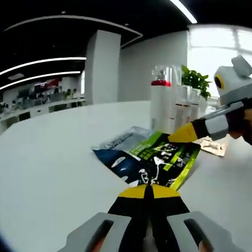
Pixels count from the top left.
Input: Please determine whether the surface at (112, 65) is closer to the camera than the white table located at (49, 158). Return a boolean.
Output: False
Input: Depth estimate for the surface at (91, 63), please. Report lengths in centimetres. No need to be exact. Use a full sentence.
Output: From where the picture was taken, the surface at (91, 63) is about 236 centimetres away.
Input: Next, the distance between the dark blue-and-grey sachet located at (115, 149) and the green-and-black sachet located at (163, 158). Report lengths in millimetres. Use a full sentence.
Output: Measured point to point, the dark blue-and-grey sachet located at (115, 149) and the green-and-black sachet located at (163, 158) are 88 millimetres apart.
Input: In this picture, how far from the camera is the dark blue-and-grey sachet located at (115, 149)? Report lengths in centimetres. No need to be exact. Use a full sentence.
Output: From the lens, the dark blue-and-grey sachet located at (115, 149) is about 20 centimetres away.
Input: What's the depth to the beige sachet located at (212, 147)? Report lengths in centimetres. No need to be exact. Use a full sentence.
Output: The beige sachet located at (212, 147) appears at a camera distance of 19 centimetres.
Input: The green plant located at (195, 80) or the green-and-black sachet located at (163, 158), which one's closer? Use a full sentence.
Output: In this photo, of the green-and-black sachet located at (163, 158) and the green plant located at (195, 80), the one closer to the camera is the green-and-black sachet.
